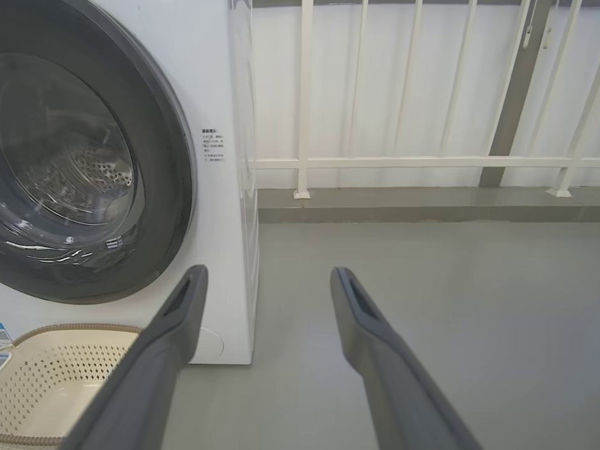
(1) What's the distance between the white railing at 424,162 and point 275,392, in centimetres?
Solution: 98.7 centimetres
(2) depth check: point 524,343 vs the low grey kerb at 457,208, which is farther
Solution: the low grey kerb at 457,208
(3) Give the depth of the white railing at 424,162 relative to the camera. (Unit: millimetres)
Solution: 1227 millimetres
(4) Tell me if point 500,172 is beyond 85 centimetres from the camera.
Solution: yes
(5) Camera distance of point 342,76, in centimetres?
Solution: 114.0 centimetres
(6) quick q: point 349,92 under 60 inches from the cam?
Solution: yes
